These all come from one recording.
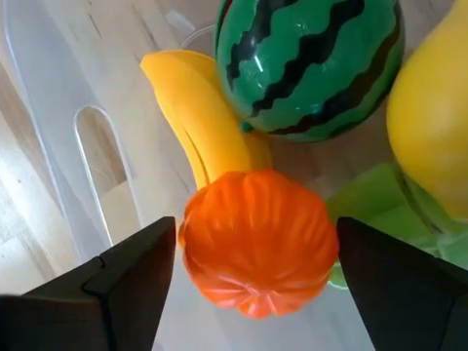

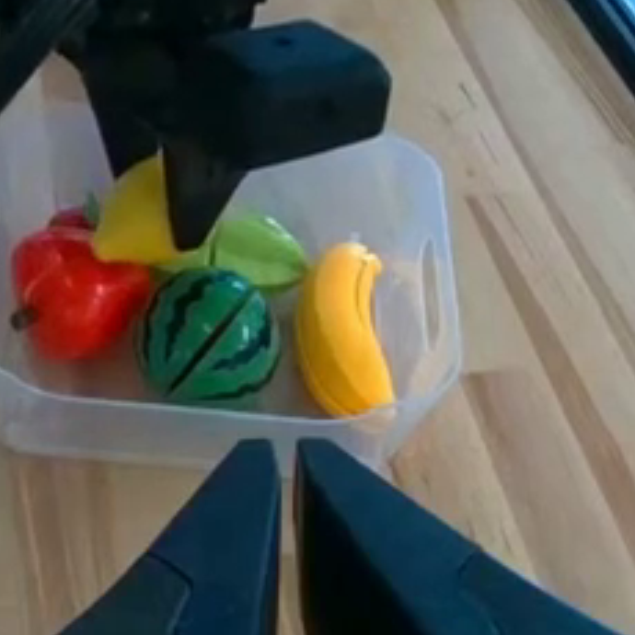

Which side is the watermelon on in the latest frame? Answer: left
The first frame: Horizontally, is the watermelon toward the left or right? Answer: right
